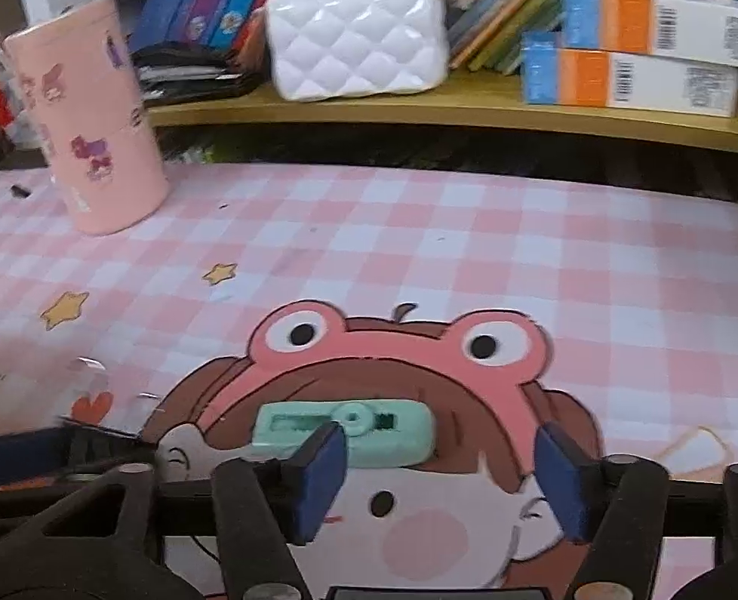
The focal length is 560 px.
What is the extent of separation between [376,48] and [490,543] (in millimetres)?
317

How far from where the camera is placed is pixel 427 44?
0.35 meters

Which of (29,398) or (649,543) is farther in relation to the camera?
(29,398)

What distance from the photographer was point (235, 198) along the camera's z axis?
0.39m

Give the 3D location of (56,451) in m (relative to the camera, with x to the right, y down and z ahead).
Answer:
(-0.115, 0.054, 0.177)

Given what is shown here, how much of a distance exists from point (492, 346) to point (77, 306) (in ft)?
0.82

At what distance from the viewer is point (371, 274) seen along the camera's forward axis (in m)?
0.30

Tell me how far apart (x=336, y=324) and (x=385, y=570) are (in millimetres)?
127

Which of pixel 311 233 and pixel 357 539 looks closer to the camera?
pixel 357 539

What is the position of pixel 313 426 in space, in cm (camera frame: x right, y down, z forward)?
(-2.1, 4.7, 20.8)

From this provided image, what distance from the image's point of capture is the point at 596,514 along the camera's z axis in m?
0.09

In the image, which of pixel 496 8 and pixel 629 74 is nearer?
pixel 629 74

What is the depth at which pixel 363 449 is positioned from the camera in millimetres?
200

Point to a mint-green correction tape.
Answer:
(353,428)

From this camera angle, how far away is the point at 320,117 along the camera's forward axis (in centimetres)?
39.9

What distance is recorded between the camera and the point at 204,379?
0.26 meters

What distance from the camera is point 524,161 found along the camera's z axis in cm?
38.0

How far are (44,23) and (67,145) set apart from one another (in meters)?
0.09
